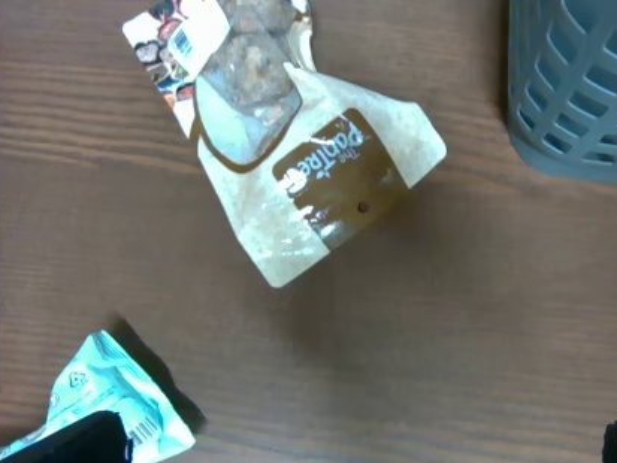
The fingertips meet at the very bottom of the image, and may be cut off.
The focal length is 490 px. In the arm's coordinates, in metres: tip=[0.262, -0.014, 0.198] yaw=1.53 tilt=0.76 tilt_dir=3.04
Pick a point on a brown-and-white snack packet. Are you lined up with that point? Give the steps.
Brown-and-white snack packet: pixel (315, 148)
Going straight down, the gripper lands at: (344, 427)
Error right in the image ≈ -0.023 m
Error up in the image ≈ 0.168 m
Image right, in the arm's axes = (cos(yaw), sin(yaw)) = (cos(1.53), sin(1.53)) = (0.041, 0.999)
Image up, in the arm's axes = (-sin(yaw), cos(yaw)) = (-0.999, 0.041)
Move = error right × image right + error up × image up = -0.023 × (0.041, 0.999) + 0.168 × (-0.999, 0.041) = (-0.169, -0.016) m
New position = tip + move = (0.262, -0.014) + (-0.169, -0.016) = (0.093, -0.030) m
Length of the move = √((-0.169)² + (-0.016)²) = 0.170 m
Lined up (within 0.02 m)? 0.170 ≥ 0.02, so no
